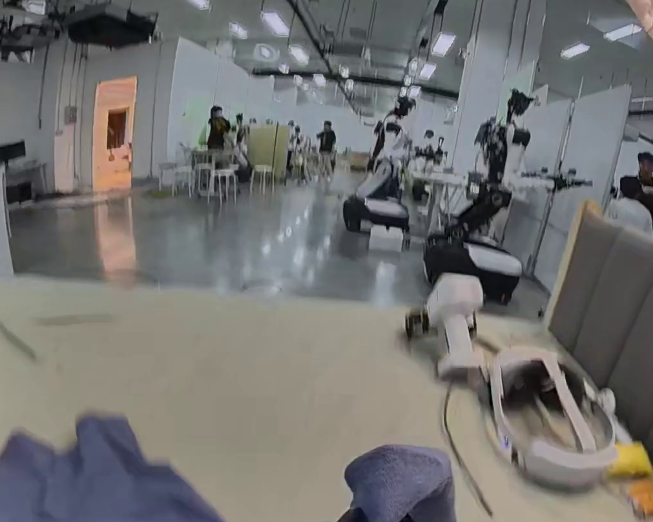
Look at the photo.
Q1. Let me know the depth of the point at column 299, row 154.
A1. 6.6 metres

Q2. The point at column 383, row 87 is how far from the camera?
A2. 6.4 metres

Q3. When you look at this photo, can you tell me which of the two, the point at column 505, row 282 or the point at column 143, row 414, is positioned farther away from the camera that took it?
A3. the point at column 505, row 282

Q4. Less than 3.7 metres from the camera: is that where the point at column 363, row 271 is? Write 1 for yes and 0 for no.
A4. 1

